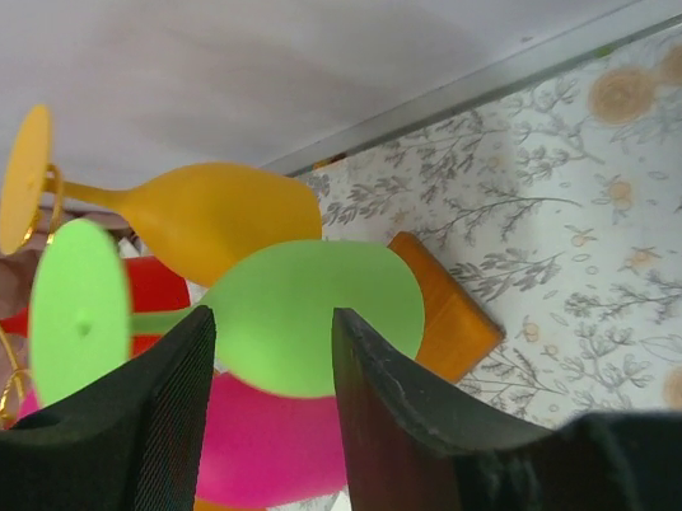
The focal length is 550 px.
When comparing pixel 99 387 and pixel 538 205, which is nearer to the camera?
pixel 99 387

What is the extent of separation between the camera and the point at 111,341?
0.578 feet

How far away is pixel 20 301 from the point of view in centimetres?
74.4

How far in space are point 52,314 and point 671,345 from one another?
36.8cm

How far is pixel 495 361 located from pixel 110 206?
0.313 meters

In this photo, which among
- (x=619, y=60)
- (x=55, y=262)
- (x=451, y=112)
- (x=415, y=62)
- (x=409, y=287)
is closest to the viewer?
(x=55, y=262)

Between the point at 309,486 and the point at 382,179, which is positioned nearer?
the point at 309,486

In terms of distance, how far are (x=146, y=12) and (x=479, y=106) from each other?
0.901ft

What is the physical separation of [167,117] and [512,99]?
0.289m

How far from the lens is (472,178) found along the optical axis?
1.534ft

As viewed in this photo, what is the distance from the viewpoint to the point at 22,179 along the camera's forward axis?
0.252 m

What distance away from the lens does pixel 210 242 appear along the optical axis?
11.67 inches

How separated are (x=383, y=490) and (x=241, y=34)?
1.144 ft

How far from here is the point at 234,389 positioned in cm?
28.7

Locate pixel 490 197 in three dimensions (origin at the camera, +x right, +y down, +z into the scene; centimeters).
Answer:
(11.8, -4.7, 45.8)

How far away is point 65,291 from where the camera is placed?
19.0cm

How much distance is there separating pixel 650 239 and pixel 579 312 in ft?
0.219

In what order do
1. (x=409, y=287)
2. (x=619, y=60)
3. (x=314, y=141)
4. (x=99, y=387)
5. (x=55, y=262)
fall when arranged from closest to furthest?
1. (x=99, y=387)
2. (x=55, y=262)
3. (x=409, y=287)
4. (x=619, y=60)
5. (x=314, y=141)

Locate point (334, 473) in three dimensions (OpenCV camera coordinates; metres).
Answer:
(-0.005, 0.123, 0.314)

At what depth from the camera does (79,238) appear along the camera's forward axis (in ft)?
0.603

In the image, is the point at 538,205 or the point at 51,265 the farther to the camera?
the point at 538,205

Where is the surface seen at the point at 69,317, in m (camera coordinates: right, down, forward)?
(-0.099, 0.023, 0.190)

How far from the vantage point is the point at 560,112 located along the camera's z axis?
0.427 meters
